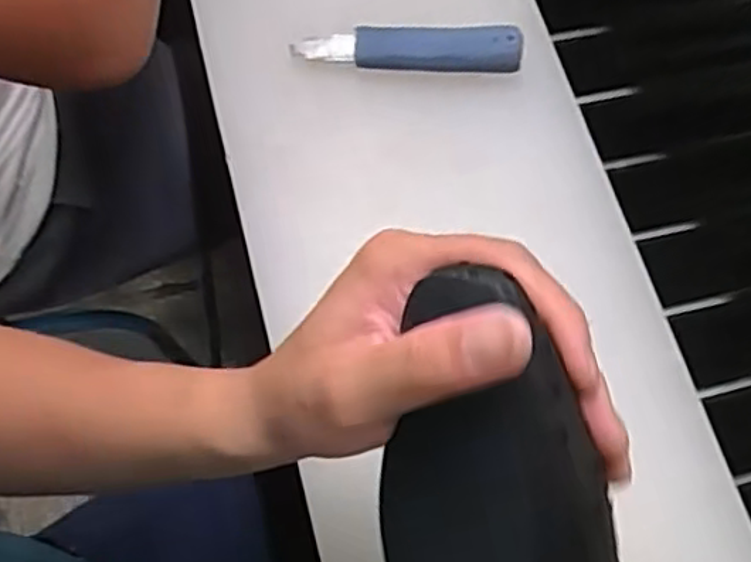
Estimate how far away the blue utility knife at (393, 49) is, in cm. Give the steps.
Edge pixels: (293, 49), (523, 49)
Actual span across the view: about 15.8 cm
Apparent span = 523 - 293 = 230 px
Focal length: about 800 px
Distance from the camera = focal length * actual span / apparent span = 800 * 15.8 / 230 = 55.0 cm
